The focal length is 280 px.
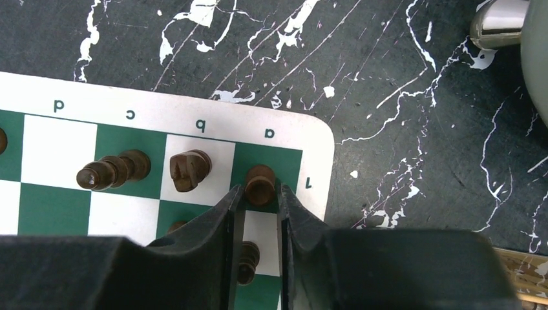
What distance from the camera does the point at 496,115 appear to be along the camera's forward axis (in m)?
0.16

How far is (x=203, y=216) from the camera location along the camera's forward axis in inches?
3.88

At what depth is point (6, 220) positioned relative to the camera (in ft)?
0.49

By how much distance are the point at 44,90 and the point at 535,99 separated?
246 millimetres

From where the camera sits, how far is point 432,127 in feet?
0.52

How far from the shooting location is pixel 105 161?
0.12 meters

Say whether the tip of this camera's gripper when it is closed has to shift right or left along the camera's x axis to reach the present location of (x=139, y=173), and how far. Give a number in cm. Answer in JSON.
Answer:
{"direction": "left", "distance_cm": 6.2}

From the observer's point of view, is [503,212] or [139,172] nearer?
[139,172]

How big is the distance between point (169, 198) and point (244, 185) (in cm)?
4.3

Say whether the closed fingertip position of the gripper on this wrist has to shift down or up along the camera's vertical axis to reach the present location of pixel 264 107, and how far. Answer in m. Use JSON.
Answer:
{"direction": "up", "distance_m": 0.045}

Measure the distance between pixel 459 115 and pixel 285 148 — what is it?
0.335ft

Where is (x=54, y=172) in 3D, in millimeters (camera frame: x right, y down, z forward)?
(-118, 8, 149)

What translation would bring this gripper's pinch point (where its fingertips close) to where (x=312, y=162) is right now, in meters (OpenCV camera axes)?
(0.029, -0.015, 0.007)

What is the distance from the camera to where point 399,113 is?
158mm

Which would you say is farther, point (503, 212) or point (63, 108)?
point (503, 212)

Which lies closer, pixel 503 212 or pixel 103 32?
pixel 103 32

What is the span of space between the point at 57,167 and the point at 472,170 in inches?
9.19

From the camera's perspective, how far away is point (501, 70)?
0.520 feet

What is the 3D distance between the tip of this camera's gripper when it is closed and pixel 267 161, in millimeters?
17

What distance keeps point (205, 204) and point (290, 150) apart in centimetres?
5.6

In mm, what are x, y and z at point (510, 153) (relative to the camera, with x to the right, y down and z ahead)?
(139, -3, 164)

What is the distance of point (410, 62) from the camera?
0.509 ft

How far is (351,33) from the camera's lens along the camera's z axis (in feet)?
0.50

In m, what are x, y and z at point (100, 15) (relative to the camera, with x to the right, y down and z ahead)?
(-0.090, -0.074, 0.144)

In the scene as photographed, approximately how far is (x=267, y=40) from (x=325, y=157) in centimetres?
7.1
